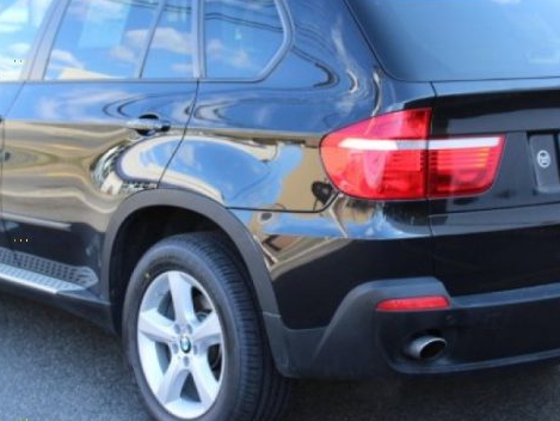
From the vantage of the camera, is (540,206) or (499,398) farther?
(499,398)

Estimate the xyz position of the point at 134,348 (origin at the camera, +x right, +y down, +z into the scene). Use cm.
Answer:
(-56, 53, 394)

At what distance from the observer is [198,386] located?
12.1 ft

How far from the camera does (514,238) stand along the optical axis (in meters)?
3.27

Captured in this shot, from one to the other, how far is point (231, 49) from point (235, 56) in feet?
0.15

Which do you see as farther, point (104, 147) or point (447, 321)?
point (104, 147)

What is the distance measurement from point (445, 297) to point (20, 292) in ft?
6.92

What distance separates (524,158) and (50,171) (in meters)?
1.97

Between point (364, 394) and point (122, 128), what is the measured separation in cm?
150

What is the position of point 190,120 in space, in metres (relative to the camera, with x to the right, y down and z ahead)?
(-0.32, -0.32, 3.65)

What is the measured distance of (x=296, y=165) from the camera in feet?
10.8

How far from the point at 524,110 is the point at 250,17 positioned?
1.05 meters

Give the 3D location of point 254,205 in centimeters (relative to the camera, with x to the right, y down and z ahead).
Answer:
(-8, -2, 338)

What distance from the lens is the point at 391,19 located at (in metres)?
3.37

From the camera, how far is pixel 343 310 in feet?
10.5

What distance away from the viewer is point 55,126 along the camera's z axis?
165 inches

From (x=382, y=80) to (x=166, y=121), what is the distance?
0.92m

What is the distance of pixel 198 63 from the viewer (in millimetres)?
3773

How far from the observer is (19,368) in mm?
4534

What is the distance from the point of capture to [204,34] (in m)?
3.81
